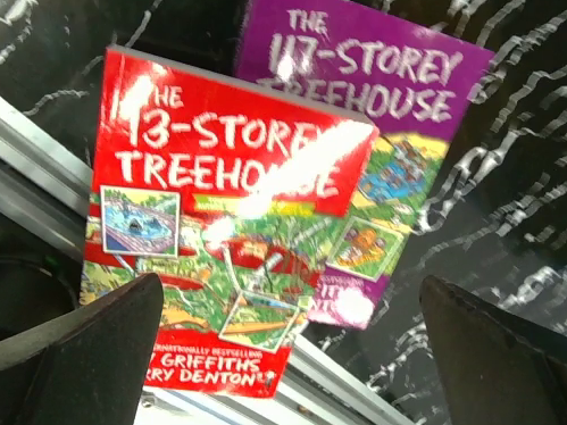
Operator: How much farther away does the surface at 386,122 sit than the surface at 234,84?
Robot: 42 mm.
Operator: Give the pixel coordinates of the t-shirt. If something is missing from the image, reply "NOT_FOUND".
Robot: NOT_FOUND
Operator: The surface at 397,217 is how far from the camera?
Robot: 275 mm.
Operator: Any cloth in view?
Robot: No.
Operator: Compute the depth of the purple paperback seen at 390,76 in camera coordinates. If something is missing from the image, reply "NOT_FOUND".
Robot: 234 mm.
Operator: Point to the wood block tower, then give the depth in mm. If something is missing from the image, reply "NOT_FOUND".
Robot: NOT_FOUND
Operator: Estimate the camera's range to the red cartoon-covered paperback seen at 219,247. If something is missing from the image, reply "NOT_FOUND".
Robot: 241 mm.
